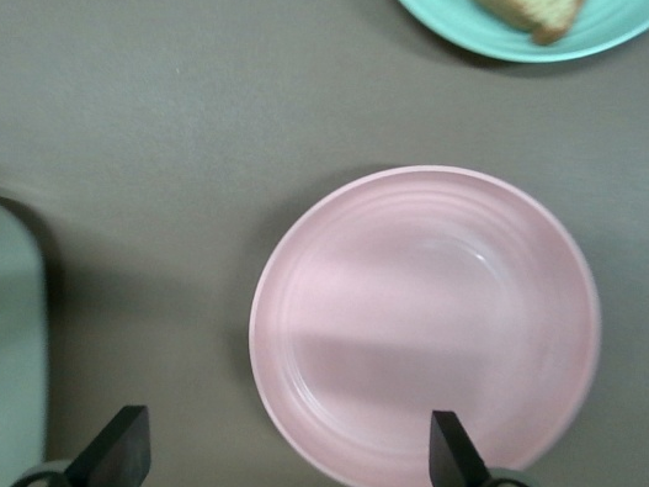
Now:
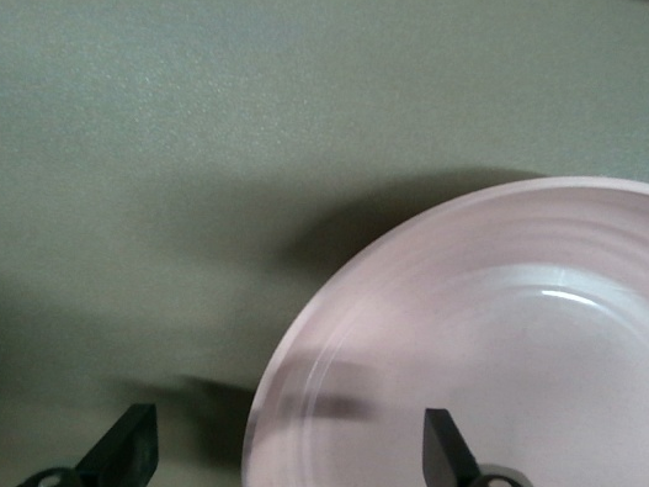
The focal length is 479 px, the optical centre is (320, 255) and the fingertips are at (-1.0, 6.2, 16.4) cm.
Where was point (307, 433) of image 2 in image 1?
[284, 356]
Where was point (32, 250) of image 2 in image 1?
[126, 223]
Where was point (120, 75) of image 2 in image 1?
[175, 123]
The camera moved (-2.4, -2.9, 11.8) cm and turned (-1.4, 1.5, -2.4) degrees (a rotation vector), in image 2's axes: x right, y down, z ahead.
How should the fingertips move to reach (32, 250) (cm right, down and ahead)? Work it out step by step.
In image 1: (126, 223)
Lens distortion: small
Without the rotation = (126, 223) rotated by (1.4, -1.5, 2.4) degrees = (113, 202)
Parallax in x = 113 - 32 = 81 px
Pixels from centre = 113 - 320 = -207 px
Depth = (focal length × move right - pixels from centre × move ahead) / parallax = (479 × (-2.4) - (-207) × 11.8) / 81 = (-1149.6 - (-2442.6)) / 81 = 1293 / 81 = 16.0 cm
Right of the camera = (x - centre x) × depth / focal length = (32 - 320) × 16.0 / 479 = -9.6 cm
Down from the camera = (y - centre y) × depth / focal length = (250 - 255) × 16.0 / 479 = -0.2 cm
From the fingertips = (right, down, depth) - fingertips = (-9.6, -0.2, 16.0) - (-1.0, 6.2, 16.4) = (-8.6, -6.4, -0.4) cm
Between the fingers? no
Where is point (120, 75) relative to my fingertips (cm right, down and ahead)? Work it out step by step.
In image 1: (175, 123)
Lens distortion: small
Without the rotation = (175, 123) rotated by (1.4, -1.5, 2.4) degrees = (166, 103)
Parallax in x = 166 - 120 = 46 px
Pixels from centre = 166 - 320 = -154 px
Depth = (focal length × move right - pixels from centre × move ahead) / parallax = (479 × (-2.4) - (-154) × 11.8) / 46 = (-1149.6 - (-1817.2)) / 46 = 667.6 / 46 = 14.5 cm
Right of the camera = (x - centre x) × depth / focal length = (120 - 320) × 14.5 / 479 = -6.1 cm
Down from the camera = (y - centre y) × depth / focal length = (75 - 255) × 14.5 / 479 = -5.4 cm
From the fingertips = (right, down, depth) - fingertips = (-6.1, -5.4, 14.5) - (-1.0, 6.2, 16.4) = (-5.1, -11.6, -1.9) cm
Between the fingers? no
